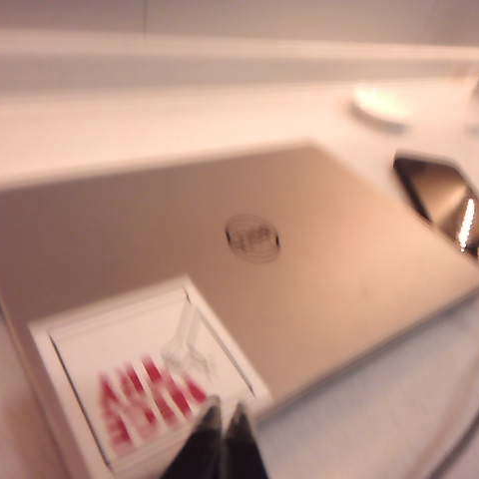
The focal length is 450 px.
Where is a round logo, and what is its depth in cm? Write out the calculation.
Position in the image: (253, 239)
Endpoints: (227, 238), (277, 238)
Size in the image = 277 - 227 = 50 px
Physical size ≈ 3.9 cm
Distance = focal length × physical size / size in the image = 450 × 3.9 / 50 = 35.1 cm
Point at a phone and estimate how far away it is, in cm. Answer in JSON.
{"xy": [442, 195], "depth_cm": 47.9}
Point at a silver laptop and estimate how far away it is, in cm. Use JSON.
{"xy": [315, 268], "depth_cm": 32.1}
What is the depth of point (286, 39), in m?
0.61
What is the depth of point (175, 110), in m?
0.51
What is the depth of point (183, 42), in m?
0.52
